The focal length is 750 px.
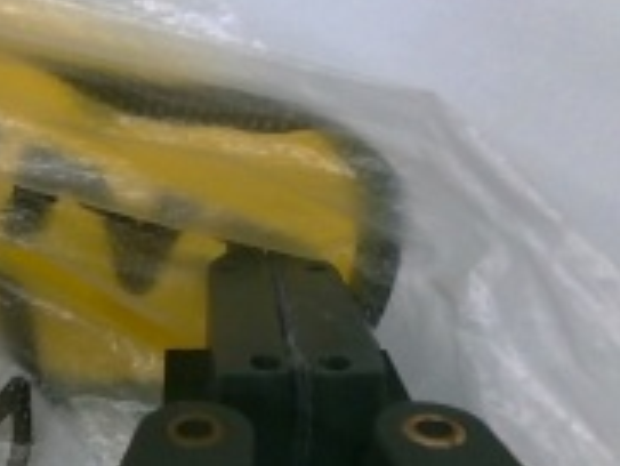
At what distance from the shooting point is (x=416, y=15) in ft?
0.471

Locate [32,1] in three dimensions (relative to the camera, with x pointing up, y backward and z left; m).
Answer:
(0.045, -0.140, 0.054)

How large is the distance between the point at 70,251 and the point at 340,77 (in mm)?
54

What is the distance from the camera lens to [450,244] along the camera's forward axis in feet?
0.403

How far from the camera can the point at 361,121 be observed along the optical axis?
128 mm

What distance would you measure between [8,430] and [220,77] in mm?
69

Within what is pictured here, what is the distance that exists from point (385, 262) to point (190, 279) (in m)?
0.031

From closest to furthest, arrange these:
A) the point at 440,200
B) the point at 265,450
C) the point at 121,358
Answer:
the point at 265,450
the point at 121,358
the point at 440,200

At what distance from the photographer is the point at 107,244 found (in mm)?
113

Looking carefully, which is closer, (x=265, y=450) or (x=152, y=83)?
(x=265, y=450)

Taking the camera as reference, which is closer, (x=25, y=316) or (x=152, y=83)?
(x=25, y=316)

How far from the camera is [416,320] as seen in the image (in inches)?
4.76

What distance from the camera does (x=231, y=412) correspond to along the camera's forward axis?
2.90 inches

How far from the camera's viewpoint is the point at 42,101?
0.418ft

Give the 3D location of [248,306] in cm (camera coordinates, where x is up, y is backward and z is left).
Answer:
(-0.9, -9.5, 0.8)

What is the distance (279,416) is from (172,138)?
5.9 centimetres

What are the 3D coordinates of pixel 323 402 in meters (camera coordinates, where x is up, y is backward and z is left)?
(-0.018, -0.081, -0.001)

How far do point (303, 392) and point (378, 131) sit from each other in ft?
0.193

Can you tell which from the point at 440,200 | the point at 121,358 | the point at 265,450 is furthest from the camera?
the point at 440,200

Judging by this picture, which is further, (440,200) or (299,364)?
(440,200)

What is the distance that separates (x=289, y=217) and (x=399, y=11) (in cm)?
5.0

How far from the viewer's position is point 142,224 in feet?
0.380

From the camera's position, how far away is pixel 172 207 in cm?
11.8
